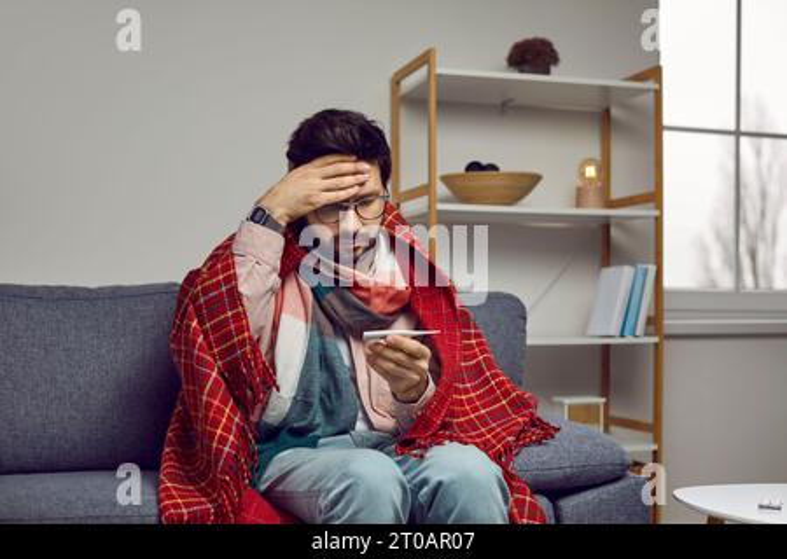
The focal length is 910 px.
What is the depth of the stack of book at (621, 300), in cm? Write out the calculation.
Edge pixels: (621, 265), (621, 336)
True size ≈ 21.9 cm
Apparent size = 336 - 265 = 71 px
Distance from the camera = focal length · true size / apparent size = 910 · 21.9 / 71 = 280.7 cm
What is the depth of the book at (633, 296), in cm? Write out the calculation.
Edge pixels: (641, 265), (626, 336)
True size ≈ 22.1 cm
Apparent size = √((641 - 626)² + (336 - 265)²) = 73 px
Distance from the camera = focal length · true size / apparent size = 910 · 22.1 / 73 = 275.5 cm
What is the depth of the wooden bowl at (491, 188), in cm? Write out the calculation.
Edge pixels: (440, 180), (541, 180)
True size ≈ 29.6 cm
Apparent size = 541 - 440 = 101 px
Distance from the camera = focal length · true size / apparent size = 910 · 29.6 / 101 = 266.7 cm
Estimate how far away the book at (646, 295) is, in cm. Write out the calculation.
Edge pixels: (647, 263), (643, 335)
True size ≈ 21.9 cm
Apparent size = √((647 - 643)² + (335 - 263)²) = 72 px
Distance from the camera = focal length · true size / apparent size = 910 · 21.9 / 72 = 276.8 cm
